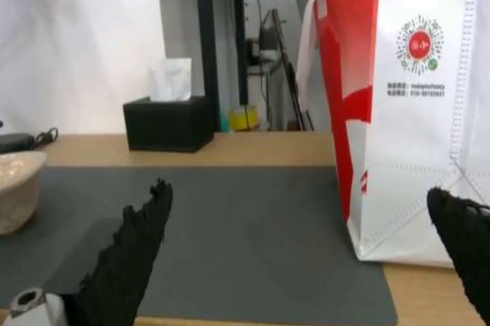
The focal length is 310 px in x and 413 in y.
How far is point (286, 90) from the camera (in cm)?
292.0
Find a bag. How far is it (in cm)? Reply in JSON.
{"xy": [448, 66], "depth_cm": 31.9}
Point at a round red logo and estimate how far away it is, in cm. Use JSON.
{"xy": [421, 41], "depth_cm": 32.1}
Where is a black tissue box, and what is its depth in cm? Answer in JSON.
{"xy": [159, 126], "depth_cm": 78.1}
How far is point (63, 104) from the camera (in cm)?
98.8
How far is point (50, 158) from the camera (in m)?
0.793
